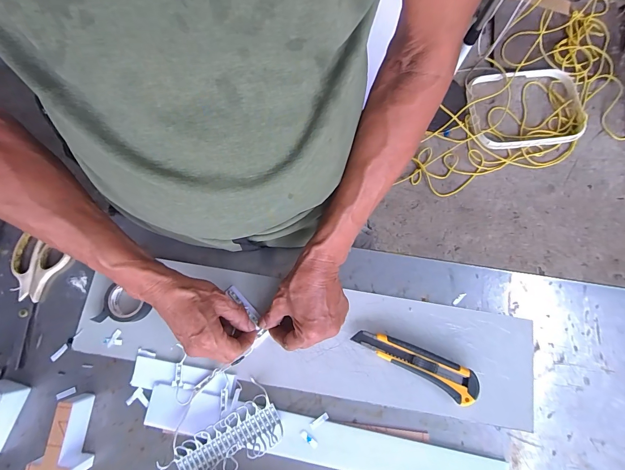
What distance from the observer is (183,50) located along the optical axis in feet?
0.636

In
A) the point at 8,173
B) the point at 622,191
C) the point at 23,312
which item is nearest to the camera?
the point at 8,173

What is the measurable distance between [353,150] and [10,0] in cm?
27.3

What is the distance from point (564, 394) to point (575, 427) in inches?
1.47

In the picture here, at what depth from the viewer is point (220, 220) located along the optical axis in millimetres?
301

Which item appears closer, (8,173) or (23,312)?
(8,173)

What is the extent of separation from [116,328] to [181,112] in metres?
0.347

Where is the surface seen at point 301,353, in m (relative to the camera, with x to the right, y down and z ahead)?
(-0.015, 0.158, 0.433)

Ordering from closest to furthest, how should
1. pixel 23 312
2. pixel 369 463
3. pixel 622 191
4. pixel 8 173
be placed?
pixel 8 173
pixel 369 463
pixel 23 312
pixel 622 191

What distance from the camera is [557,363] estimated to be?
429 millimetres

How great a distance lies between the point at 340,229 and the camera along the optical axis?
0.356m

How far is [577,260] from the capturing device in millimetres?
1216

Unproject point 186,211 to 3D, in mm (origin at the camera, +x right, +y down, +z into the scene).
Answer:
(-111, -21, 285)

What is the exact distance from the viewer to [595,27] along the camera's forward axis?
4.498ft

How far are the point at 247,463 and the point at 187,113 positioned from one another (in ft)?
1.350

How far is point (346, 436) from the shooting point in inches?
16.13

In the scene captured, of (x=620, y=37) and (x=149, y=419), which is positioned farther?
(x=620, y=37)

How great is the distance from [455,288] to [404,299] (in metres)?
0.074

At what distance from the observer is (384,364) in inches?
16.73

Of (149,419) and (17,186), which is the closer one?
(17,186)

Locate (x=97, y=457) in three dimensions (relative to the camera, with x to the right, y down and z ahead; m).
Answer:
(-0.271, 0.281, 0.410)

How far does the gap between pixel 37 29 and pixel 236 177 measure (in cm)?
13.9

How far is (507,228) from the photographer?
4.104 feet
